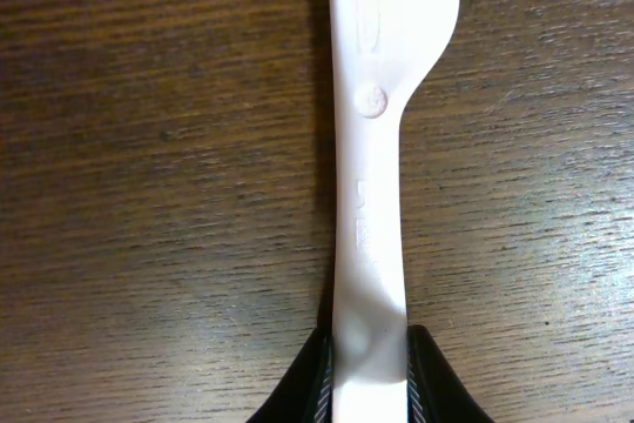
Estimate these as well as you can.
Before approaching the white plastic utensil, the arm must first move 0.2 in to the right and 2.8 in up.
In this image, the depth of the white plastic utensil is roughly 2.6 in.
